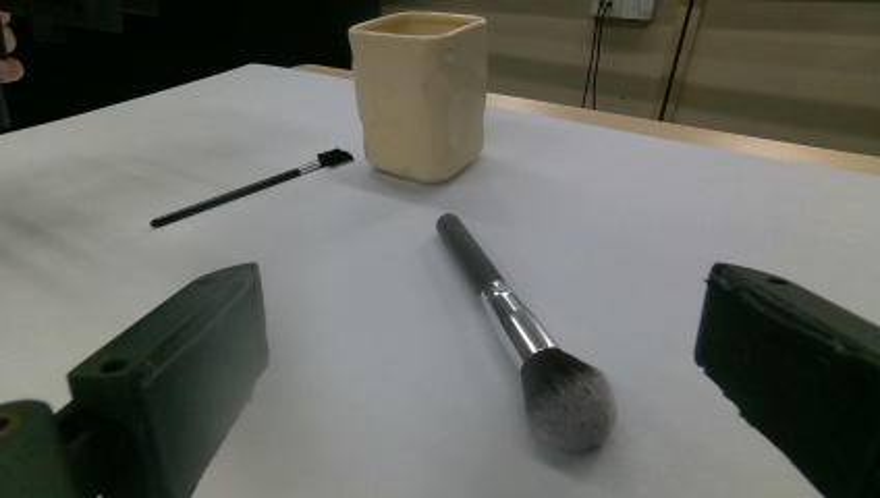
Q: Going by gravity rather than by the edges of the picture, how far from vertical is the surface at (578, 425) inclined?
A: 25 degrees
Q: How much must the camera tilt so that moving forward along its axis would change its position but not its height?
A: 36 degrees
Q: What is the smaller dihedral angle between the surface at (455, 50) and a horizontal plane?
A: 89 degrees
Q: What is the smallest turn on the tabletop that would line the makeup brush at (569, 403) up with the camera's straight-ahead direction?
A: 14 degrees
